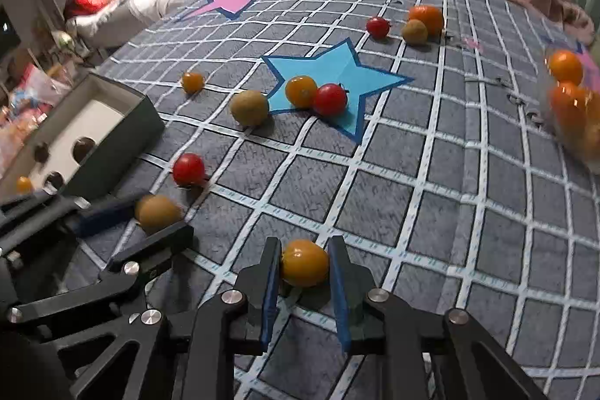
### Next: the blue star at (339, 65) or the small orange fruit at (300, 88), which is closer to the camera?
the small orange fruit

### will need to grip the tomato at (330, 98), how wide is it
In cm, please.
2.2 centimetres

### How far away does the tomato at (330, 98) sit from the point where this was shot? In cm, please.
16.9 centimetres

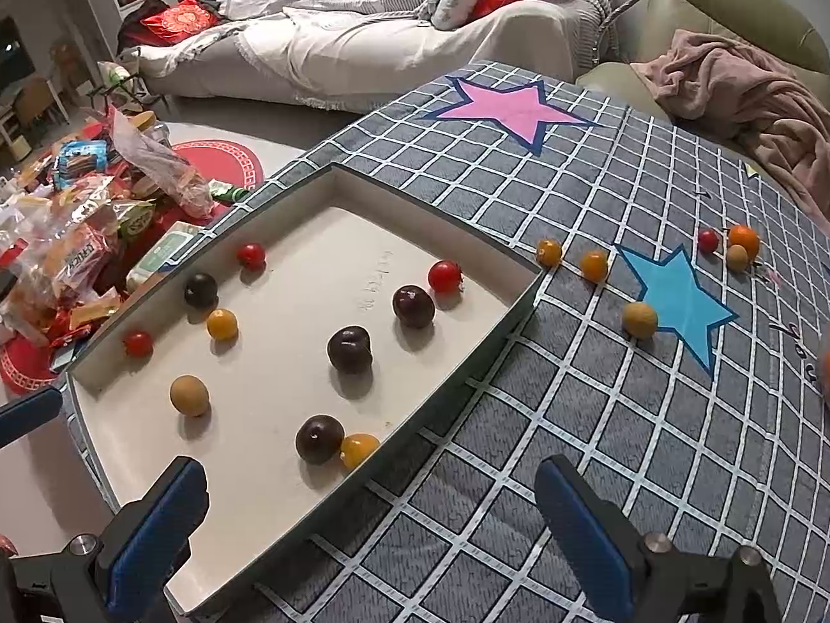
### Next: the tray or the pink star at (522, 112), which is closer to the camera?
the tray

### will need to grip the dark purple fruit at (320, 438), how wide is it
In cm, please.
2.3 centimetres

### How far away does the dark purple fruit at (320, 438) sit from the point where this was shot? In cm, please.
20.2 centimetres

